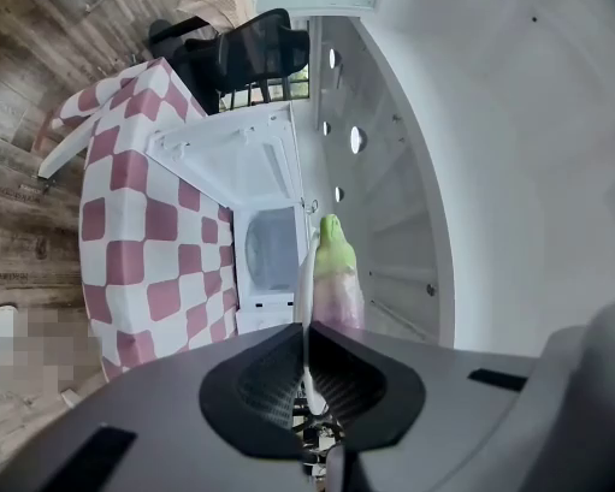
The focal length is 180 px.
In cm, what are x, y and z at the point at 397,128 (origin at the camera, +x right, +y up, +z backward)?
(193.5, 244.5, -316.7)

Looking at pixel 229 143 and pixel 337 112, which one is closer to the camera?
pixel 229 143

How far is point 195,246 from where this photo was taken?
389 mm

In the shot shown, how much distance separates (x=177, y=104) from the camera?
0.941ft

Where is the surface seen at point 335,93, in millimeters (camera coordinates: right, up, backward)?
(862, 4444, -4252)

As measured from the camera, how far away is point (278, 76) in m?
0.921

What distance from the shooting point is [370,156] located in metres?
4.707

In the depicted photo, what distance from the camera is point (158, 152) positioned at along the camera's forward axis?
0.757 feet

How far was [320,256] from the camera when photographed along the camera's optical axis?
0.395 ft

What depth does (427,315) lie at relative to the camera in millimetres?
3174

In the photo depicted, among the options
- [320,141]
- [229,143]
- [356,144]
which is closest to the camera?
[229,143]

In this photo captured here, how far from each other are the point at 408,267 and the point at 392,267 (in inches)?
27.25

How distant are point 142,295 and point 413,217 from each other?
4203mm

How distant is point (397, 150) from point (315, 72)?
339.6cm

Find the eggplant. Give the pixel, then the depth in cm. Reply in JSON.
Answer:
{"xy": [333, 276], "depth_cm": 12.1}

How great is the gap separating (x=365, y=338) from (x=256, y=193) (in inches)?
18.58

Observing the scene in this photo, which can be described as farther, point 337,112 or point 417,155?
point 337,112

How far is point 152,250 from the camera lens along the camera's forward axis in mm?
254
